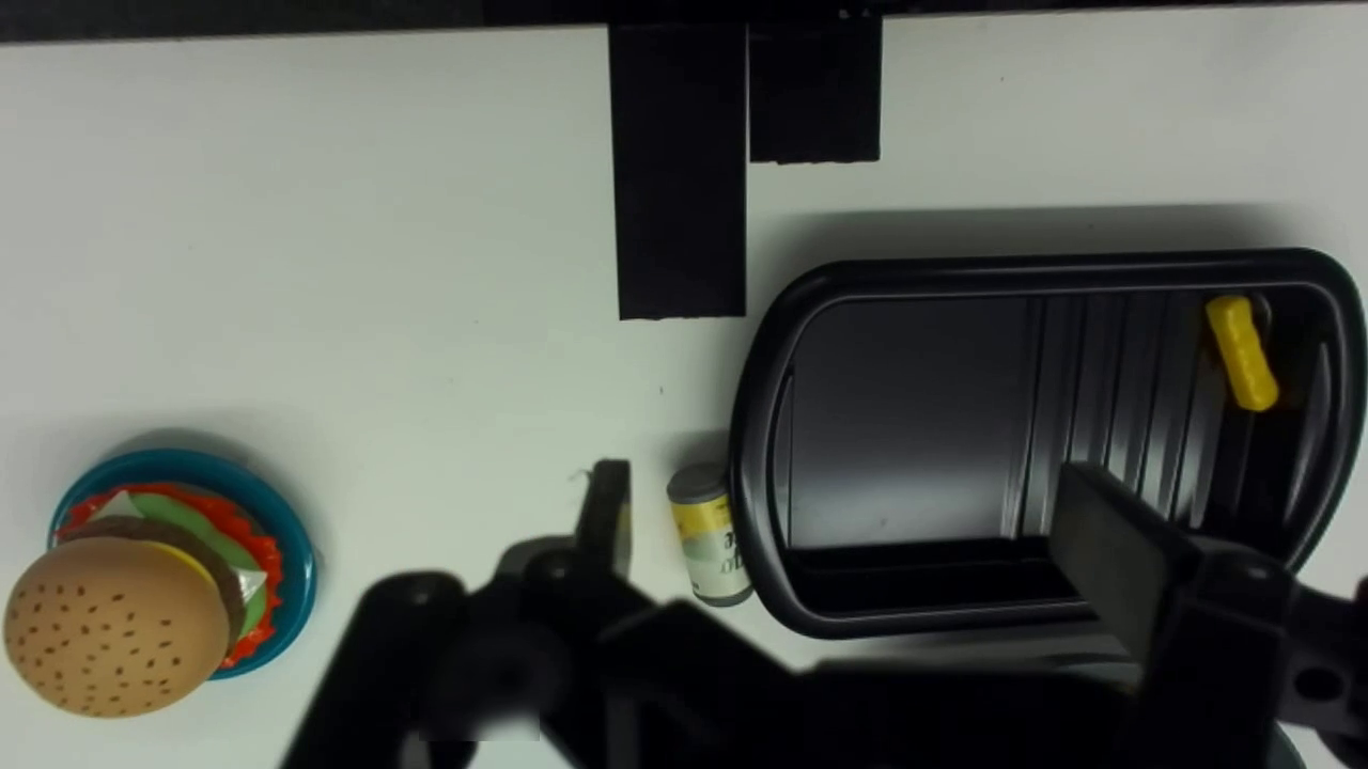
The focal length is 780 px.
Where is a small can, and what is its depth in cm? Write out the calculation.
Location: (696, 489)
Edges: (692, 466), (724, 606)
Size in the image = √((724 - 692)² + (606 - 466)²) = 144 px
True size ≈ 5.8 cm
Distance from the camera = focal length × true size / size in the image = 780 × 5.8 / 144 = 31.4 cm
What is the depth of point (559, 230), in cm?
29.5
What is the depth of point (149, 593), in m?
0.251
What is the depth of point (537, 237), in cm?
29.5
